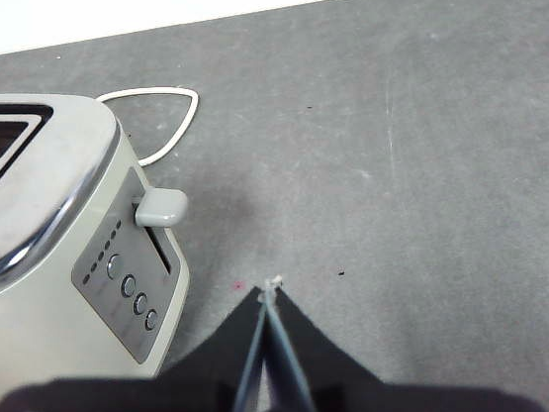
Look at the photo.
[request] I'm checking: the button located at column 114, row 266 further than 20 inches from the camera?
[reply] no
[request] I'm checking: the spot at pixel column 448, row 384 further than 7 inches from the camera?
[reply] yes
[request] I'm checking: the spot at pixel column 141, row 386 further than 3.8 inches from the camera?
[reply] no
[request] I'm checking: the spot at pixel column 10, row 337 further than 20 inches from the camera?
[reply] no
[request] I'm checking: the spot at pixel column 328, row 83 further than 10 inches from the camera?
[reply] yes
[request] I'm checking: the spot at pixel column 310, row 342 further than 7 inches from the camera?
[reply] no
